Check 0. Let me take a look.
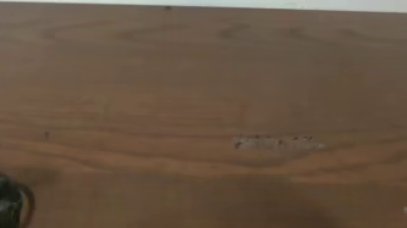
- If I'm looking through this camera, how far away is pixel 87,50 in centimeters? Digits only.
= 49.4
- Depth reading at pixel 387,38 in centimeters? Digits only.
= 52.1
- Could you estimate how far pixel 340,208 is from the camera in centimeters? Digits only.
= 30.4
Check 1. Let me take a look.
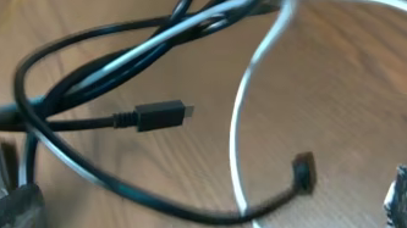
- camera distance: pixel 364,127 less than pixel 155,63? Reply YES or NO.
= YES
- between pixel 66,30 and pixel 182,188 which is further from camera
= pixel 66,30
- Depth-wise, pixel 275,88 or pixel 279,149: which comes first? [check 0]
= pixel 279,149
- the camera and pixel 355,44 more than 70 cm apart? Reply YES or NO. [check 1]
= NO
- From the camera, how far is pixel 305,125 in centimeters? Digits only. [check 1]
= 31.4
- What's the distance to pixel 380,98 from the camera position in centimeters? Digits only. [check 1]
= 28.0
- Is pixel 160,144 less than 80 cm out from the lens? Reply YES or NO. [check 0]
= YES
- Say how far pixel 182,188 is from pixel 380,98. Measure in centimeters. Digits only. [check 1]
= 19.4
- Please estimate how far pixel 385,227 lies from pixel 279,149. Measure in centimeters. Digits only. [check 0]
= 10.3
